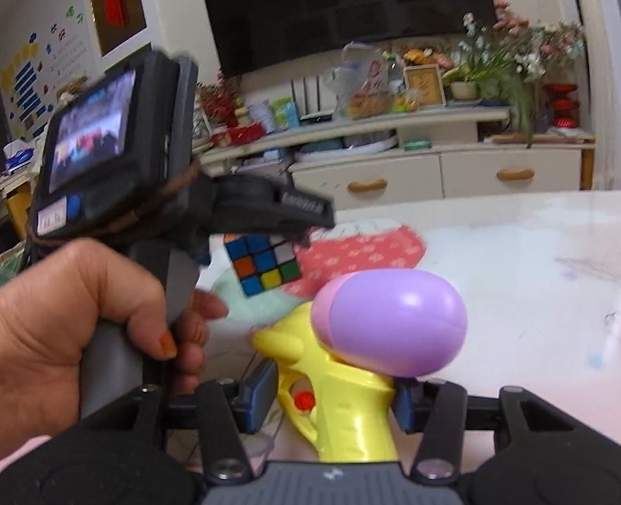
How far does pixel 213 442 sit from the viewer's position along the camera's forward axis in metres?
0.062

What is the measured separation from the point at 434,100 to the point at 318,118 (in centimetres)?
45.8

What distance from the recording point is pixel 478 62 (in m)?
1.054

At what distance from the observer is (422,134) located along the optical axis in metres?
1.102

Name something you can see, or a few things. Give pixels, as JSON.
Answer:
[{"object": "yellow water gun", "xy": [334, 391]}]

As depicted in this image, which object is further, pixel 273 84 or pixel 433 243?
pixel 273 84

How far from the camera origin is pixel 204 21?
130.4 cm

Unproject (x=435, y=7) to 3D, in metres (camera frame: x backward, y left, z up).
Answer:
(-1.030, -0.448, 0.946)

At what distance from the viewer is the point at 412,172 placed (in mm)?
1121

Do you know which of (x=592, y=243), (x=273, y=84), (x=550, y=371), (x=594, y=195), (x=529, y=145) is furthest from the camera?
(x=273, y=84)

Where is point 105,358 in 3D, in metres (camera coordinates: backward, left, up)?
(-0.128, 0.090, -0.043)

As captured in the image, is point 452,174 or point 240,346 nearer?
point 240,346

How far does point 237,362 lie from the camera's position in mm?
206

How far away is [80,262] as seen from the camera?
11.5 cm

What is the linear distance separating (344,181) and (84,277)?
3.715 ft

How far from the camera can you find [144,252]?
150 millimetres

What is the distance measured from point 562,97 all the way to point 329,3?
38.52 inches

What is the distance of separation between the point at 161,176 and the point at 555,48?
1.393 m
